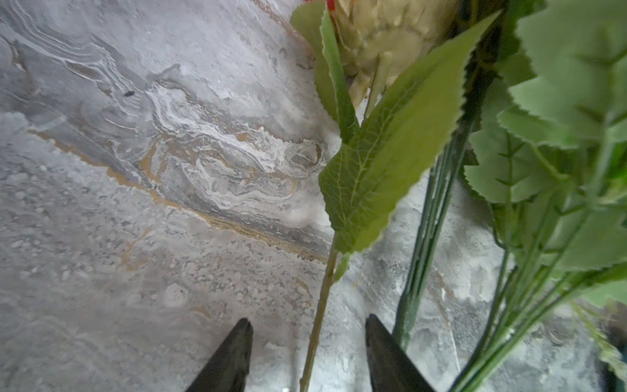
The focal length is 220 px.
By my estimate, the point at (478, 267) is 157mm from the camera.
By my estimate, the point at (189, 58) is 126mm from the camera.
By my estimate, the point at (342, 348) is 121mm from the camera.
By my estimate, the point at (131, 62) is 117mm from the camera.
By my estimate, the point at (541, 77) is 76mm from the camera.
By my estimate, the point at (247, 293) is 113mm from the camera.
